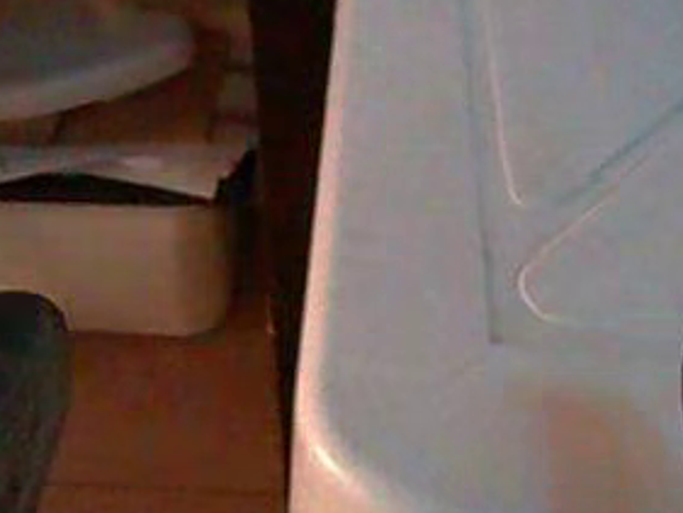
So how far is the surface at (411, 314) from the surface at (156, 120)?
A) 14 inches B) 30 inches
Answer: B) 30 inches
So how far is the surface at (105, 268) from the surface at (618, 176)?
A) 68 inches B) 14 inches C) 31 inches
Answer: C) 31 inches
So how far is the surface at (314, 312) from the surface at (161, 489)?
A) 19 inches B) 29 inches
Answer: B) 29 inches
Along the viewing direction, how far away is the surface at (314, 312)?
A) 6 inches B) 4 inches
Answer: A) 6 inches
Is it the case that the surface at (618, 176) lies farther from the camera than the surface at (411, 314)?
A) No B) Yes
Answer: B) Yes
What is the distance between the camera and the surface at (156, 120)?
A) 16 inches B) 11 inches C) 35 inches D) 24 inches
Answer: C) 35 inches
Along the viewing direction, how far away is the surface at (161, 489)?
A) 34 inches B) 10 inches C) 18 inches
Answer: A) 34 inches
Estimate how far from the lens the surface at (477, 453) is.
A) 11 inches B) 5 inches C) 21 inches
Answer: B) 5 inches
